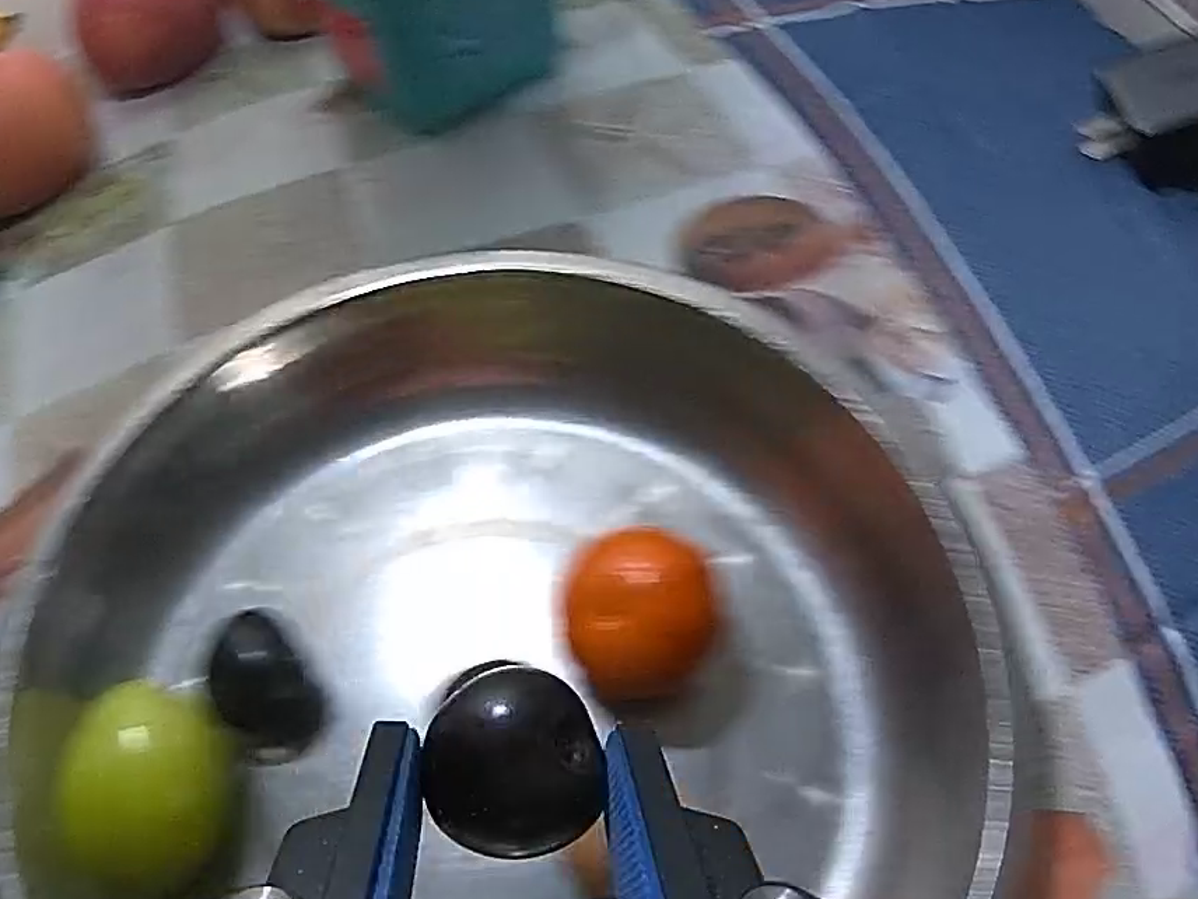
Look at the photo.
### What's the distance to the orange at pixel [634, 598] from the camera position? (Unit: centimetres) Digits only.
16.9

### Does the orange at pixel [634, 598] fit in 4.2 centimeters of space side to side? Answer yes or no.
yes

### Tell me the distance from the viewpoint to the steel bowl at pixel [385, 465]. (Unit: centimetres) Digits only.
22.5

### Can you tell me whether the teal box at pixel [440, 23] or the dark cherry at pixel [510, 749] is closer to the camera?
dark cherry

